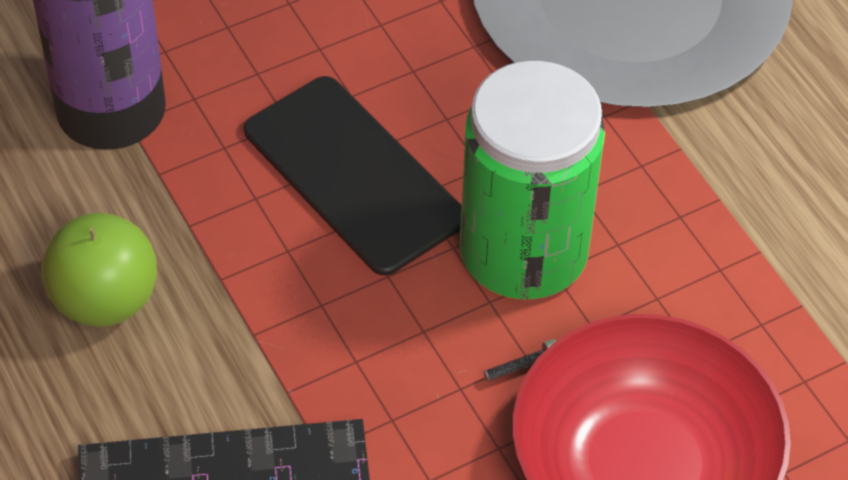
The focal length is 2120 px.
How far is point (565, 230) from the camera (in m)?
1.317
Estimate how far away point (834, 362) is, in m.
1.351
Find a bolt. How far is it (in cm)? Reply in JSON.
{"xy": [516, 363], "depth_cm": 133.5}
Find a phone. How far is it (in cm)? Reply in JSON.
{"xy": [355, 175], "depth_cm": 142.3}
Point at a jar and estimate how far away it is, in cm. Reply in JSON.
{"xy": [530, 179], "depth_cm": 126.8}
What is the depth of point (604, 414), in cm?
132.1
